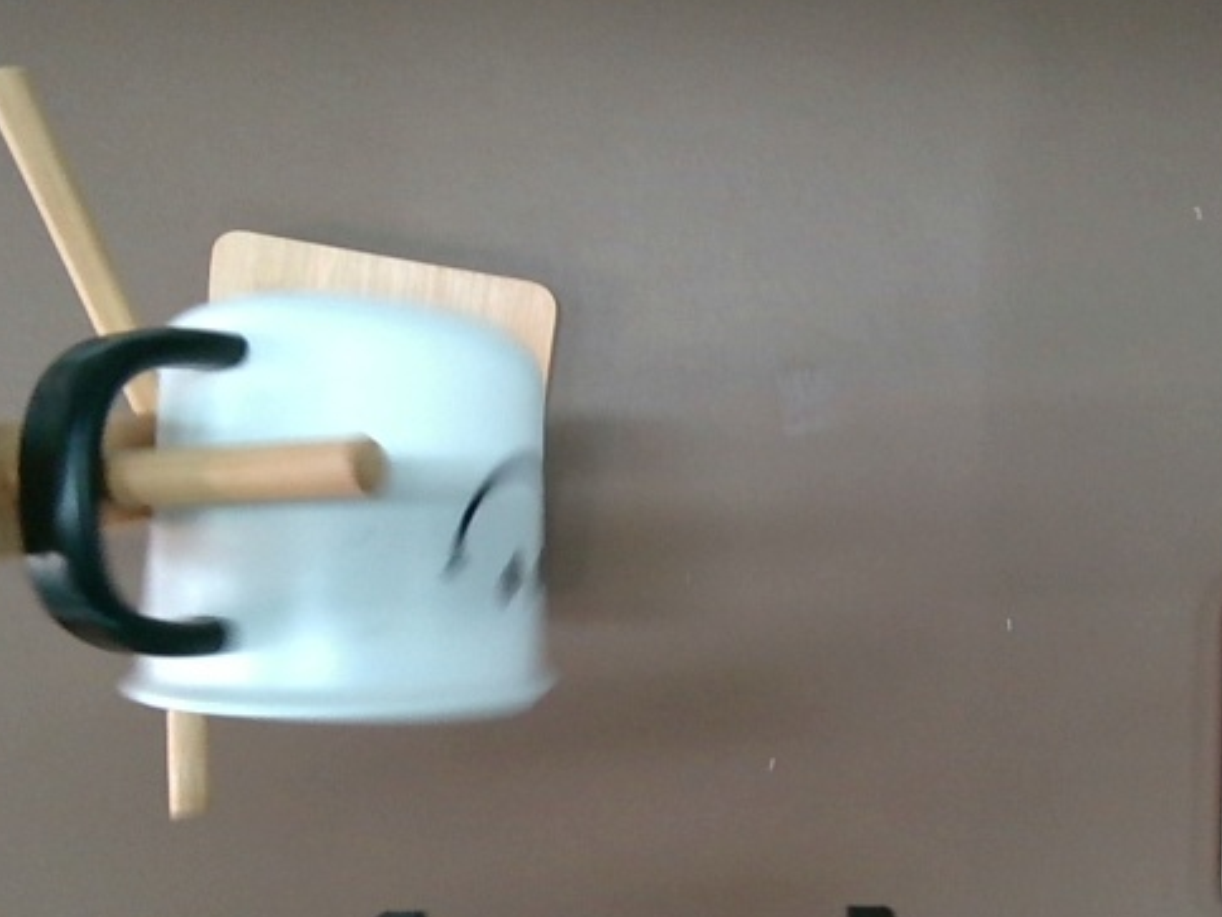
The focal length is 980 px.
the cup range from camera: 204 mm
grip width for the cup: 104 mm
